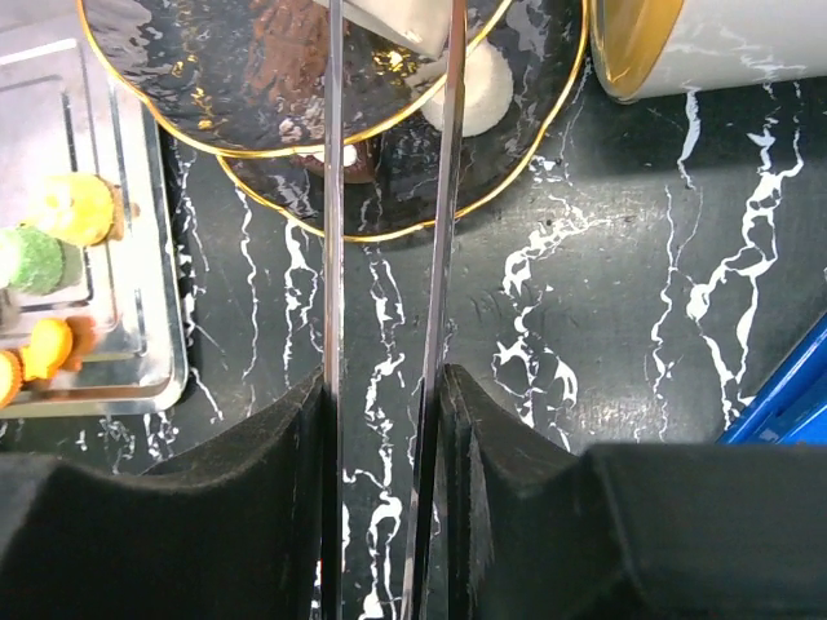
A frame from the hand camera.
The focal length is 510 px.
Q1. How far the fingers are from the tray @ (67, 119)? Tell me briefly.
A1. The distance from the fingertips to the tray @ (67, 119) is 39.1 cm.

